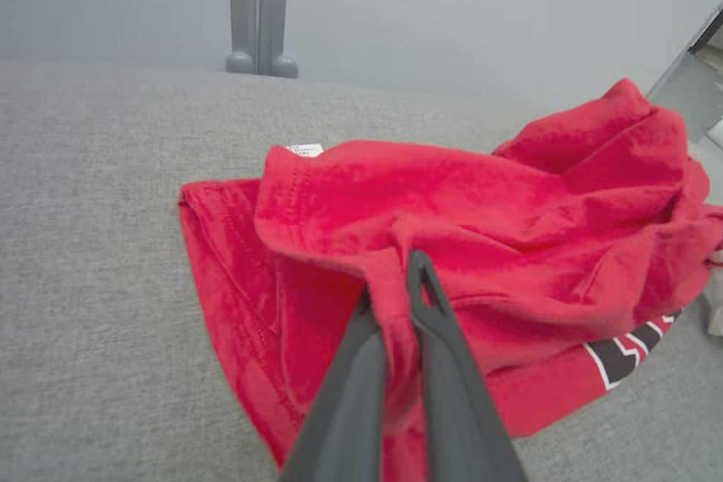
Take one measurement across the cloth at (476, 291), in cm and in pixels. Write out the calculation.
Real size ≈ 14.6 cm
Edges: (397, 144), (548, 424)
Size in pixels = √((548 - 397)² + (424 - 144)²) = 318 px
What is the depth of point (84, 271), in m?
0.14
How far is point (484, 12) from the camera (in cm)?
61.0
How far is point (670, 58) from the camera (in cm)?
86.3
